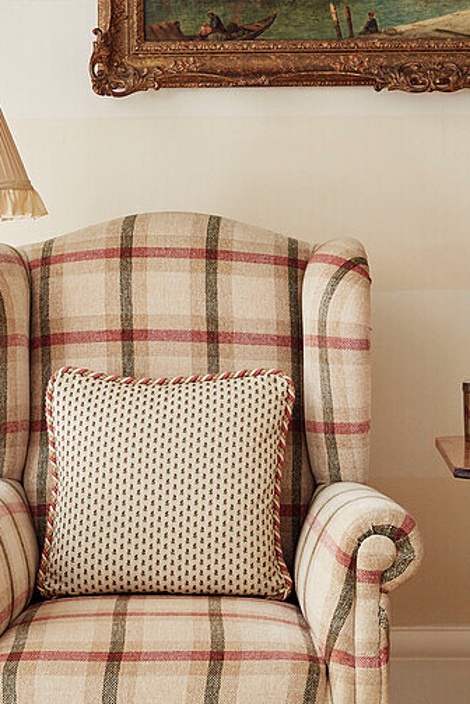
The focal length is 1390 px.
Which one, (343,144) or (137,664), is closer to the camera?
(137,664)

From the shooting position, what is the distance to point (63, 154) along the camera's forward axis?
10.00 feet

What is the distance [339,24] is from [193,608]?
1.31 meters

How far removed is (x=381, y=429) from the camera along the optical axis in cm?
311

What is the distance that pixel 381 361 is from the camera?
3099 millimetres

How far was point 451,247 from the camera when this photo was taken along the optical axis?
10.1 ft

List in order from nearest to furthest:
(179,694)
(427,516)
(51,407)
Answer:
(179,694), (51,407), (427,516)

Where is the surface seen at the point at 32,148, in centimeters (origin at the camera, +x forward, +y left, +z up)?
(304, 45, 45)

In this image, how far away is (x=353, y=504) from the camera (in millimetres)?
2358

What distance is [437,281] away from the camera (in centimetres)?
309

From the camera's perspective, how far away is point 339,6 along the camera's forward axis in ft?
9.81

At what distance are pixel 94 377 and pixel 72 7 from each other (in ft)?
2.91

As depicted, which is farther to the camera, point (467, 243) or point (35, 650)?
point (467, 243)

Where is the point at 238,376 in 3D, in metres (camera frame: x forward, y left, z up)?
(2.65, -0.01, -0.05)

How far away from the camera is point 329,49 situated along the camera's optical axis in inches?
118

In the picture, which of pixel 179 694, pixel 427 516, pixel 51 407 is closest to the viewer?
pixel 179 694

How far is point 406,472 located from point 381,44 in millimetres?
941

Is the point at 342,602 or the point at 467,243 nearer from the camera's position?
the point at 342,602

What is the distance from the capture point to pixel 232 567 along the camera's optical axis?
252 centimetres

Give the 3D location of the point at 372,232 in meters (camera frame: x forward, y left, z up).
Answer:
(3.08, -0.30, 0.26)

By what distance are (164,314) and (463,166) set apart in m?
0.78

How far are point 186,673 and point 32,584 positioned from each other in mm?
449

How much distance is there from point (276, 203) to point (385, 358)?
42cm
